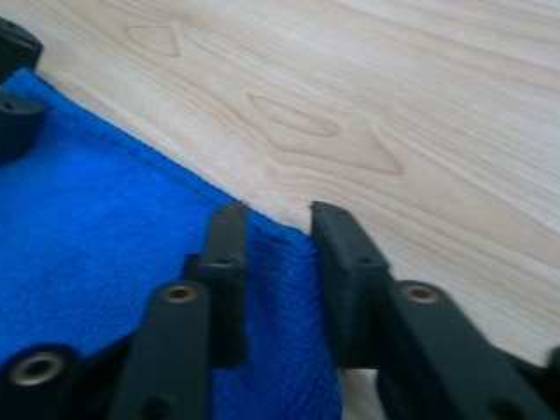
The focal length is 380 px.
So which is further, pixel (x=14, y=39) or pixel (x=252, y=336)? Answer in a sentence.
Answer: In this photo, of pixel (x=14, y=39) and pixel (x=252, y=336), the more distant one is pixel (x=14, y=39).
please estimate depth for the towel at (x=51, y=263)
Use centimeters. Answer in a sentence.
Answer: The towel at (x=51, y=263) has a depth from the camera of 9.5 cm.
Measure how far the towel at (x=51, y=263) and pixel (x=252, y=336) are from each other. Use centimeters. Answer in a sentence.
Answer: The straight-line distance between the towel at (x=51, y=263) and pixel (x=252, y=336) is 5.6 cm.
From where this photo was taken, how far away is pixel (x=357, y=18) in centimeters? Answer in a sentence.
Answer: From the viewpoint of this photo, pixel (x=357, y=18) is 16.2 cm away.
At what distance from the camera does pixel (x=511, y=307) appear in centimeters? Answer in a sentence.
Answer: The distance from the camera to pixel (x=511, y=307) is 10.9 cm.
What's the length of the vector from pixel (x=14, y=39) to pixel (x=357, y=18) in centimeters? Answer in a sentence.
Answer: Pixel (x=14, y=39) and pixel (x=357, y=18) are 13.5 cm apart.
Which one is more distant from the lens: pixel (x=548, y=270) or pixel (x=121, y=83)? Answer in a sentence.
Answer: Of the pair pixel (x=548, y=270) and pixel (x=121, y=83), the one farther out is pixel (x=121, y=83).
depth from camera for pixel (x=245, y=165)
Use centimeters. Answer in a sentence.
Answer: Pixel (x=245, y=165) is at a depth of 12.9 cm.
